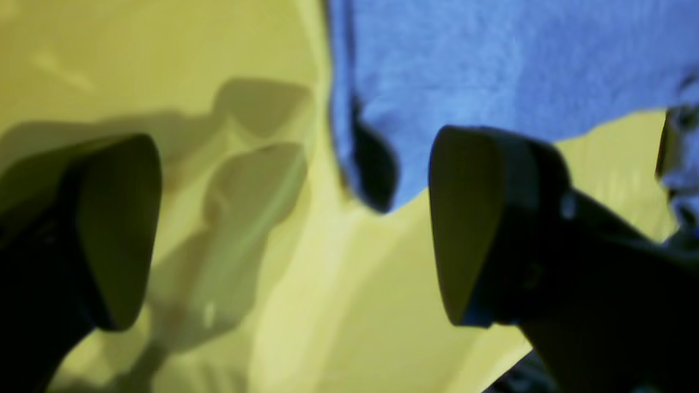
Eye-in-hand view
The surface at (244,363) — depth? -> 0.143 m from the camera.
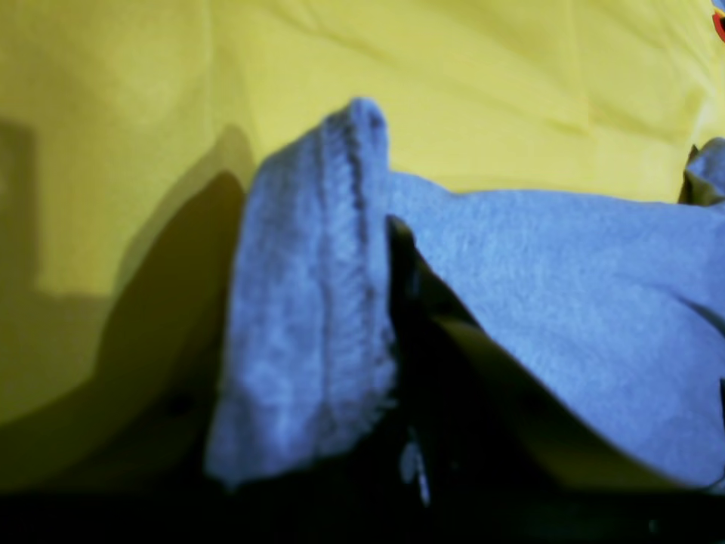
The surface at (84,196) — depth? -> 0.098 m from the camera.
